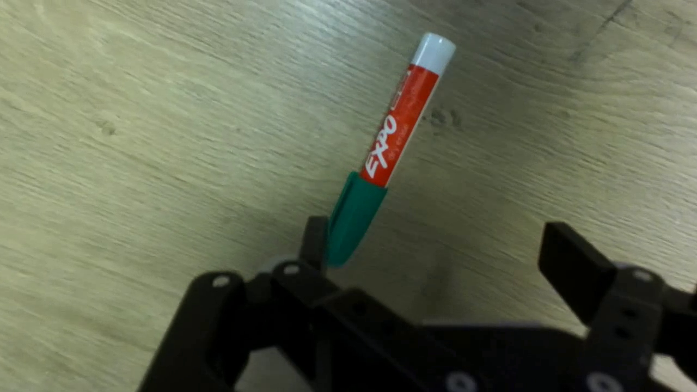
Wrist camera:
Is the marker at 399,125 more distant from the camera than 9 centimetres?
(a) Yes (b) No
a

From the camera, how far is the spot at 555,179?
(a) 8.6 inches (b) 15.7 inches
a

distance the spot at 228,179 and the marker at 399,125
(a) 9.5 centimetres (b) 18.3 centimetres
a

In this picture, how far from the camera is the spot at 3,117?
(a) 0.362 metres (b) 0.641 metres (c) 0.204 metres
c

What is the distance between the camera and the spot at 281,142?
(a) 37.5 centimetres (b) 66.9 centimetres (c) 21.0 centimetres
c

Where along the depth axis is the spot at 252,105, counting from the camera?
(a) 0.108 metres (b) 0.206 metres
b

